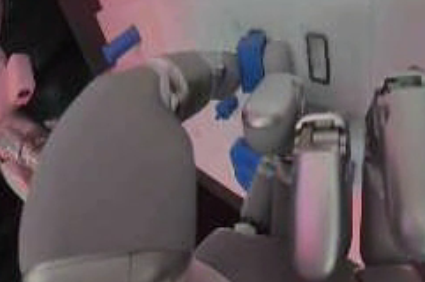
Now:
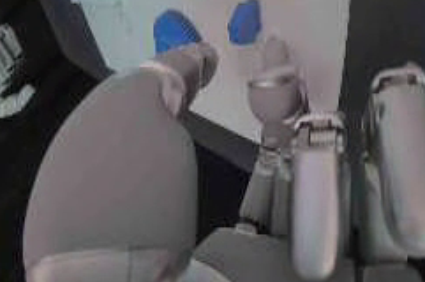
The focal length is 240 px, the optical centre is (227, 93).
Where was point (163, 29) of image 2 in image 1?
[244, 159]
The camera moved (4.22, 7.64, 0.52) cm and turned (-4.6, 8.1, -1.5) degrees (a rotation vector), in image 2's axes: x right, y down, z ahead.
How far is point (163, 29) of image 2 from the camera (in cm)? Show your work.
In image 1: (244, 159)
Lens distortion: too large to triangulate
Estimated depth ≈ 20.9 cm
